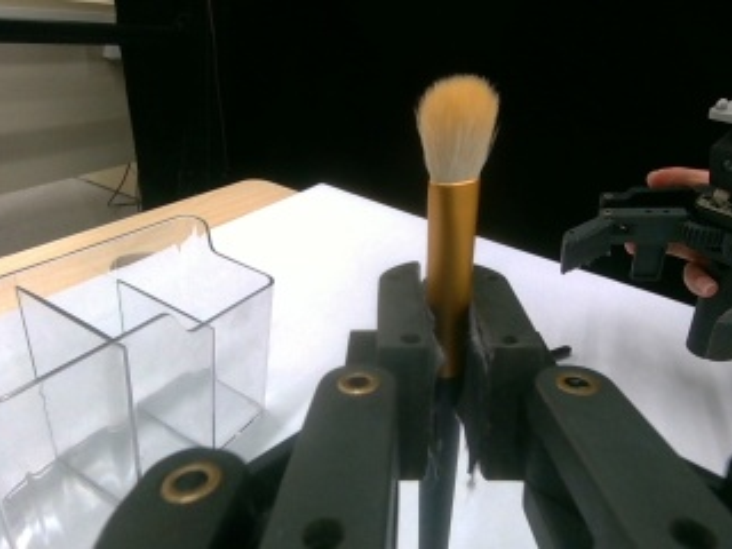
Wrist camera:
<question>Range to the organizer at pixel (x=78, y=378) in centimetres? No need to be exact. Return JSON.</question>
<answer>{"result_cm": 16}</answer>
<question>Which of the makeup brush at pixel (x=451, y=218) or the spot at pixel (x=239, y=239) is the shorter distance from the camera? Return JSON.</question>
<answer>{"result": "makeup brush at pixel (x=451, y=218)"}</answer>
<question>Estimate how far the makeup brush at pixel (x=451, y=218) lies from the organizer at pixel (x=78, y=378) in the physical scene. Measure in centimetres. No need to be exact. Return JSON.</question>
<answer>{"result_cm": 14}</answer>
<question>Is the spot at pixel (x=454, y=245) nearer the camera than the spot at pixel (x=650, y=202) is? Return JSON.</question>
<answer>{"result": true}</answer>
